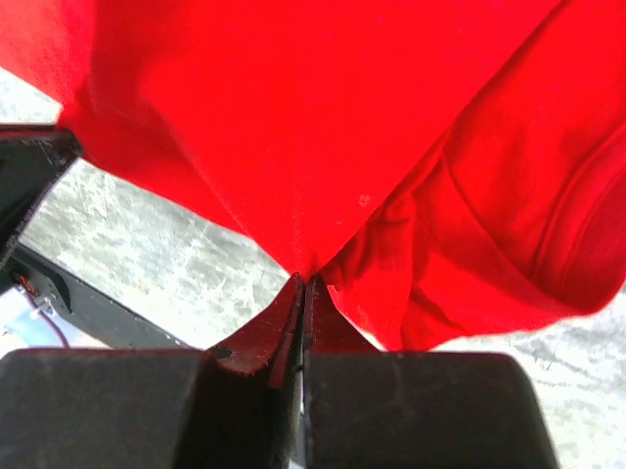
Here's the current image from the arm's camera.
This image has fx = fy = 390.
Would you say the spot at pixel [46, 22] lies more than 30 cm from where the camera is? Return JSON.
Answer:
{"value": false}
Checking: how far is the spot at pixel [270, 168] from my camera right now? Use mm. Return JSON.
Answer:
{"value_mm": 146}
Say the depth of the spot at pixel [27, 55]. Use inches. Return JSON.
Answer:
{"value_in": 7.9}
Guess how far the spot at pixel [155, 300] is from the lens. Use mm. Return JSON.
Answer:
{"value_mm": 333}
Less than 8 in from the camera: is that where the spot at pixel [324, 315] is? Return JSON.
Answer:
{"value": true}
